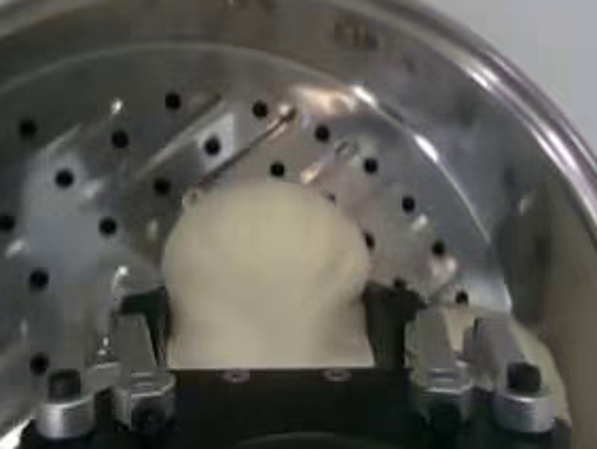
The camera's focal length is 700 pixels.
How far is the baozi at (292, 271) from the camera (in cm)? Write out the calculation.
Physical size ≈ 6.6 cm
Edge pixels: (164, 274), (369, 270)
Apparent size = √((369 - 164)² + (274 - 270)²) = 205 px
Depth = focal length × physical size / apparent size = 700 × 6.6 / 205 = 22.5 cm
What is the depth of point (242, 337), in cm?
21.0
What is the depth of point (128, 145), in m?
0.260
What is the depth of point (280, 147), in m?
0.276
